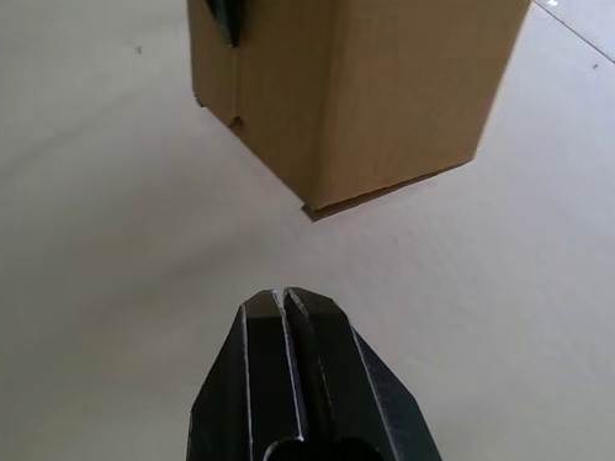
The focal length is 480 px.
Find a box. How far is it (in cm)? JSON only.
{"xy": [364, 79], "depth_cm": 15.8}
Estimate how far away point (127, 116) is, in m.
0.24
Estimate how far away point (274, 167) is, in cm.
21.6
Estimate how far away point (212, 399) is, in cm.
6.6
